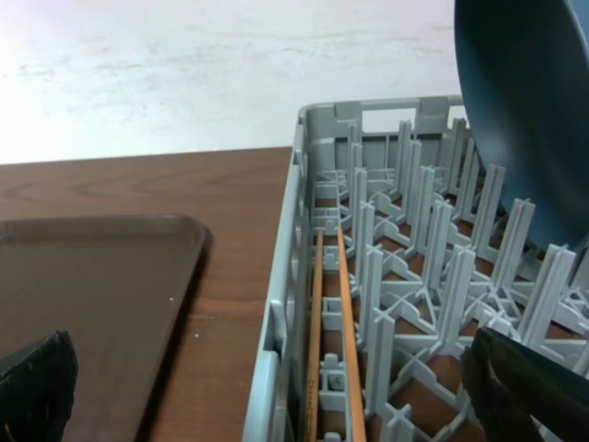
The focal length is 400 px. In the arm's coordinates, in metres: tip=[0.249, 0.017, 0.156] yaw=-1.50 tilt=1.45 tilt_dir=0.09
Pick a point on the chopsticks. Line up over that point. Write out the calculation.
Chopsticks: at (349, 332)
Spot straight below the gripper: below the image
Gap right in the image ≈ 0.040 m
Gap up in the image ≈ 0.132 m
Image right, in the arm's axes = (cos(yaw), sin(yaw)) = (cos(-1.50), sin(-1.50)) = (0.071, -0.997)
Image up, in the arm's axes = (-sin(yaw), cos(yaw)) = (0.997, 0.071)
Move = gap right × image right + gap up × image up = 0.040 × (0.071, -0.997) + 0.132 × (0.997, 0.071) = (0.134, -0.031) m
Target = tip + move = (0.249, 0.017) + (0.134, -0.031) = (0.383, -0.014) m
Distance to move = √(0.134² + (-0.031)²) = 0.138 m
Already lined up (within 0.02 m)? 0.138 ≥ 0.02, so no
